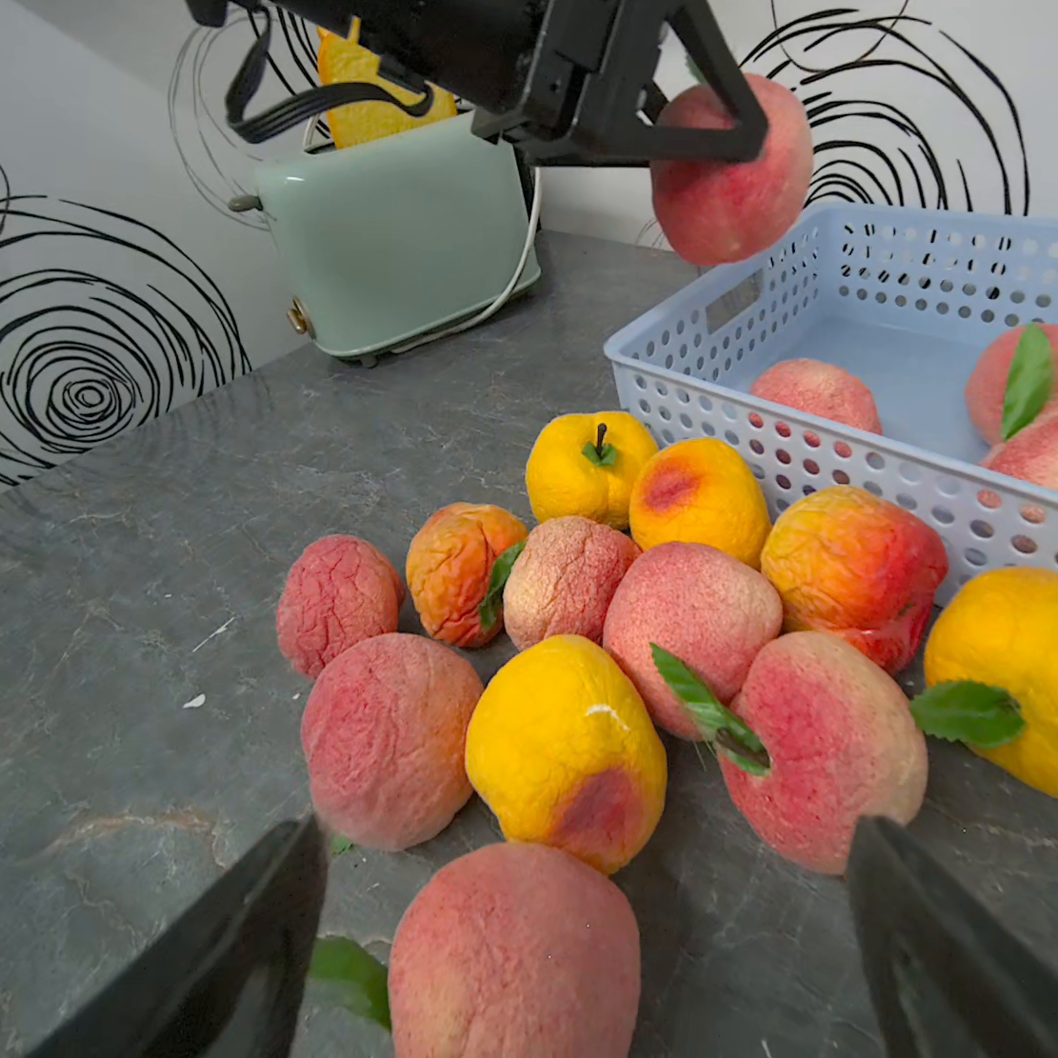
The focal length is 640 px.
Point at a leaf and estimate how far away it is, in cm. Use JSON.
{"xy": [963, 710], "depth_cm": 20.8}
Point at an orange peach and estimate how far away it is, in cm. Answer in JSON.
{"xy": [855, 560], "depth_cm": 24.1}
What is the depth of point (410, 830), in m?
0.228
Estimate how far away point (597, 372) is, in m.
0.521
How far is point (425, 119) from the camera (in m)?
0.552
